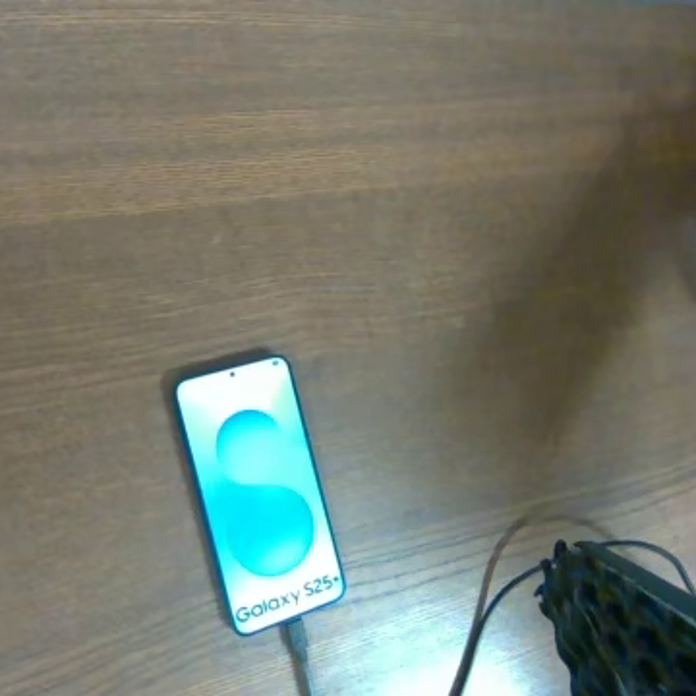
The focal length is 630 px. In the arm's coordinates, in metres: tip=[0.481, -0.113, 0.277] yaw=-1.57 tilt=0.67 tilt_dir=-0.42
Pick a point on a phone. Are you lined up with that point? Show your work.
Phone: pixel (242, 422)
Spot straight below the gripper: (115, 477)
Error right in the picture ≈ 0.074 m
Error up in the picture ≈ 0.033 m
Picture right, in the arm's axes = (cos(yaw), sin(yaw)) = (cos(-1.57), sin(-1.57)) = (0.001, -1.000)
Picture up, in the arm's axes = (-sin(yaw), cos(yaw)) = (1.000, 0.001)
Move = error right × picture right + error up × picture up = 0.074 × (0.001, -1.000) + 0.033 × (1.000, 0.001) = (0.033, -0.074) m
Target = tip + move = (0.481, -0.113) + (0.033, -0.074) = (0.514, -0.187) m
Distance to move = √(0.033² + (-0.074)²) = 0.081 m
Lined up (within 0.02 m)? 0.081 ≥ 0.02, so no
